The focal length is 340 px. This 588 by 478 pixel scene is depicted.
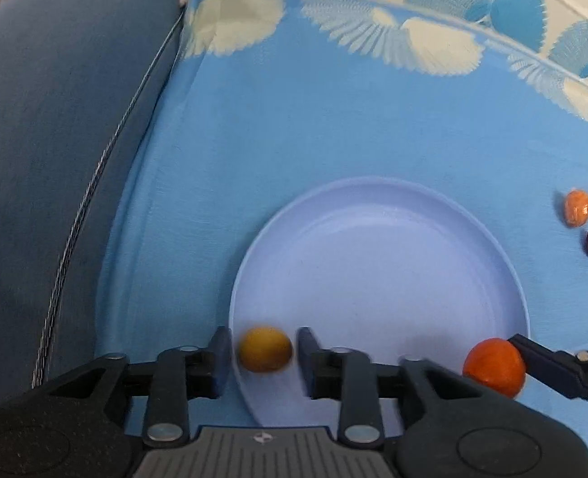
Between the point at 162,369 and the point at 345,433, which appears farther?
the point at 162,369

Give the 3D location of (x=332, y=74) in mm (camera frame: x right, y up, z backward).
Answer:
(46, 182, -340)

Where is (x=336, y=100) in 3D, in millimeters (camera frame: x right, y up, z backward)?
(44, 139, -317)

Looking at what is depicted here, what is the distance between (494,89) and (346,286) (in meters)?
0.361

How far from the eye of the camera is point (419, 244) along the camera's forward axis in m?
0.229

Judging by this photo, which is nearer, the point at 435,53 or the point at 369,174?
the point at 369,174

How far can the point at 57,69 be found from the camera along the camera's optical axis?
0.517 ft

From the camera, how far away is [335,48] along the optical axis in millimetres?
366

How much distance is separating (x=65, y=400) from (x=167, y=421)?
27 mm

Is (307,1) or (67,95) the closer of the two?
(67,95)

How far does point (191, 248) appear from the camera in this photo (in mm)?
221

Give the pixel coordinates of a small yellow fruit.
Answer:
(265, 349)

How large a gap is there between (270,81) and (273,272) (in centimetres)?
22.4

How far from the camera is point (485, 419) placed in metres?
0.058

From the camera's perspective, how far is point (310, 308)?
0.203 m

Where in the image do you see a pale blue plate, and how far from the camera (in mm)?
(379, 241), 229 mm

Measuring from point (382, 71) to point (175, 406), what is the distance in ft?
1.276

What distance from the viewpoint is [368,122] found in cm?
30.4

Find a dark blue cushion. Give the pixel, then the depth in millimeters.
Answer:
(27, 132), 136 millimeters

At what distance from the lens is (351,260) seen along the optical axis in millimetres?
221
